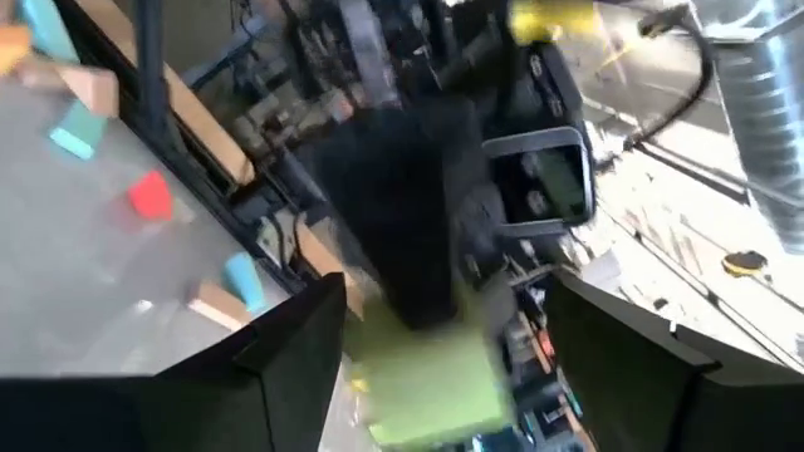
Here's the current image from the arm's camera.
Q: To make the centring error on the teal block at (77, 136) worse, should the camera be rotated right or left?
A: right
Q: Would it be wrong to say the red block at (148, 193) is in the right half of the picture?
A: yes
